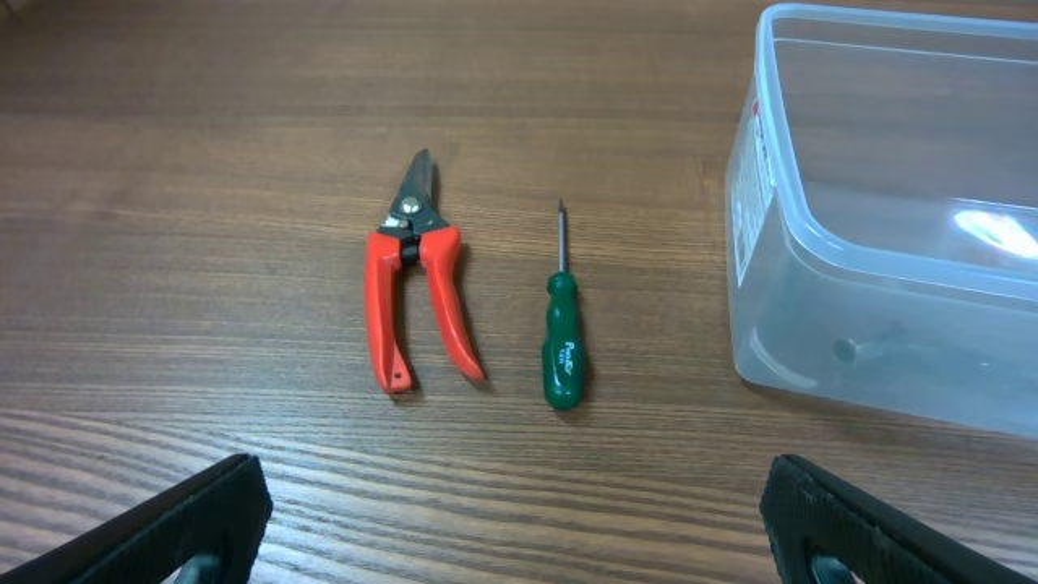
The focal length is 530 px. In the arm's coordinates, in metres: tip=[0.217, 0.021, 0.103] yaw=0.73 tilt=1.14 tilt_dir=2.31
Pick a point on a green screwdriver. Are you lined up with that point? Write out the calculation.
Green screwdriver: at (565, 331)
Spot straight below the gripper: below the image
Error right in the image ≈ 0.020 m
Error up in the image ≈ 0.105 m
Image right, in the arm's axes = (cos(yaw), sin(yaw)) = (cos(0.73), sin(0.73)) = (0.745, 0.667)
Image up, in the arm's axes = (-sin(yaw), cos(yaw)) = (-0.667, 0.745)
Move = error right · image right + error up · image up = 0.020 · (0.745, 0.667) + 0.105 · (-0.667, 0.745) = (-0.055, 0.092) m
Target = tip + move = (0.217, 0.021) + (-0.055, 0.092) = (0.162, 0.113) m
Length of the move = √((-0.055)² + 0.092²) = 0.107 m
Lined up (within 0.02 m)? 0.107 ≥ 0.02, so no
